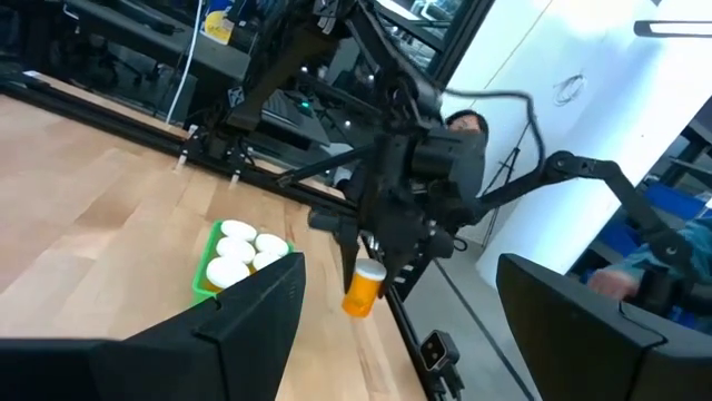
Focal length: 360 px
Does the white cap at (226, 272) appear on the left or right relative to the tool tip? -> I'd say left.
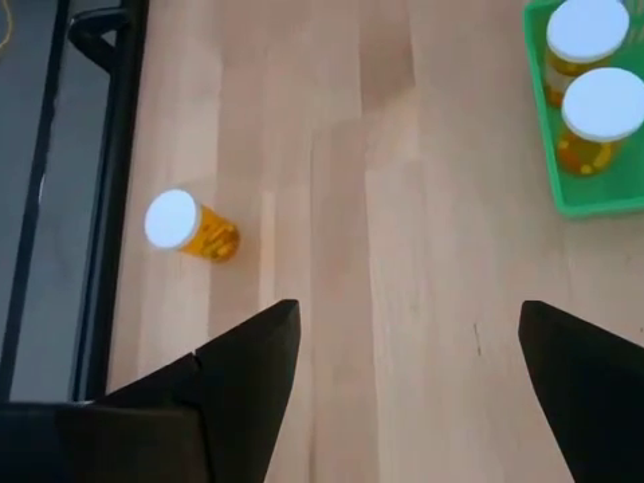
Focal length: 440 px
Does the bottle at (184, 227) appear on the left or right relative to the tool tip? -> I'd say left.
